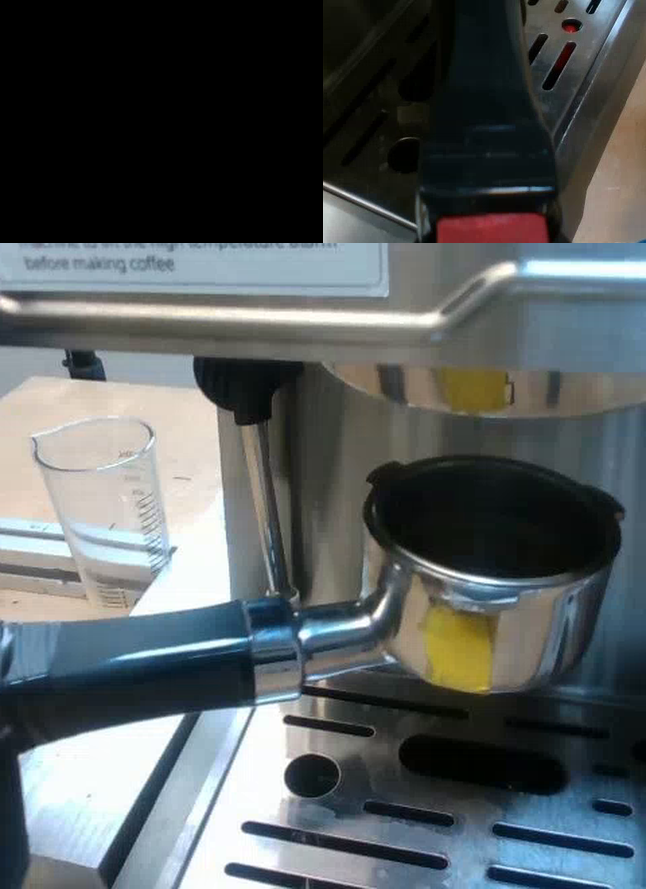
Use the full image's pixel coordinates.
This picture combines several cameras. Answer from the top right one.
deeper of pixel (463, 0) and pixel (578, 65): Pixel (578, 65).
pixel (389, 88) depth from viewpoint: 25 cm.
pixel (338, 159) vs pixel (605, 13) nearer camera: Pixel (338, 159).
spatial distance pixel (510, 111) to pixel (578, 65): 16 cm.
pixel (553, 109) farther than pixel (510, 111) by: 14 cm.
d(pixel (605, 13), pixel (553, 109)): 7 cm.
